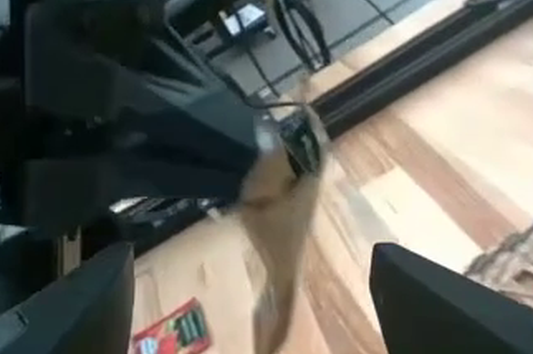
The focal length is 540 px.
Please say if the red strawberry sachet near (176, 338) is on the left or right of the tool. Left, I think.
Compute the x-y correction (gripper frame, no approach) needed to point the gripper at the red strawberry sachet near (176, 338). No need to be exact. You'd move 3 centimeters left and 26 centimeters down.
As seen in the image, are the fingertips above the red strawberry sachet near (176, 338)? Yes.
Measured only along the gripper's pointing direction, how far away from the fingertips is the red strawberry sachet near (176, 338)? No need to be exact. 31 centimeters from the fingertips.
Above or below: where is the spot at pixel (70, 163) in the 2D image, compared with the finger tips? The spot at pixel (70, 163) appears above the finger tips in the 2D image.
